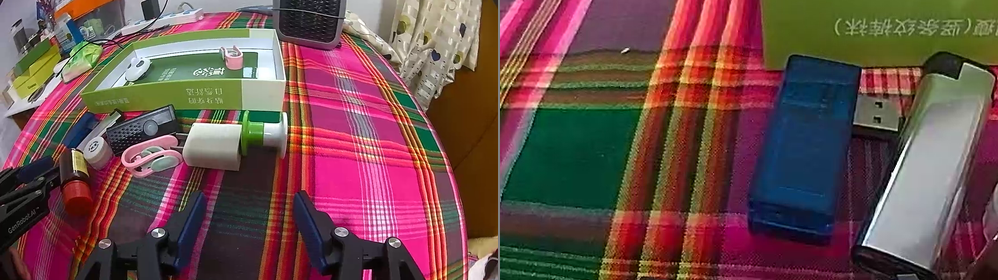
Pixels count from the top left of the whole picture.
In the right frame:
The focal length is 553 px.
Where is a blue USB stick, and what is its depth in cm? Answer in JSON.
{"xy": [808, 147], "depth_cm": 13.7}
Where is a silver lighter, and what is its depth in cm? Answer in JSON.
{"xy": [933, 164], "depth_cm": 14.0}
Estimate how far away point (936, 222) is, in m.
0.129
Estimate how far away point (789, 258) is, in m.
0.134
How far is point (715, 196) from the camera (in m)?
0.146
